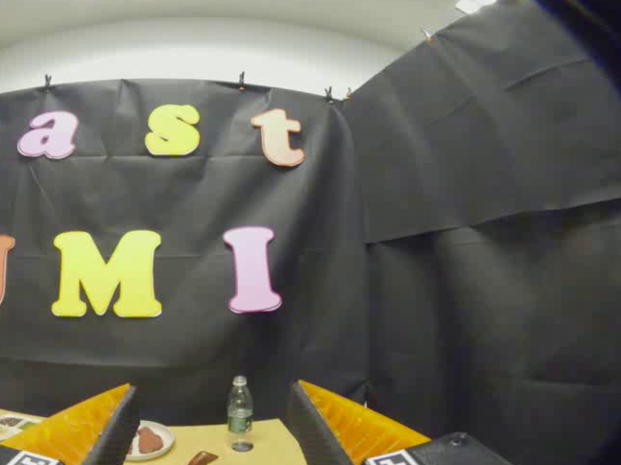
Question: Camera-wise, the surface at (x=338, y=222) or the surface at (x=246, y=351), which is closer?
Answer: The surface at (x=246, y=351)

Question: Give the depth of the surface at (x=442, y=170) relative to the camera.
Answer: 0.916 meters

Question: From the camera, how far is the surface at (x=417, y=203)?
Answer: 0.988 meters

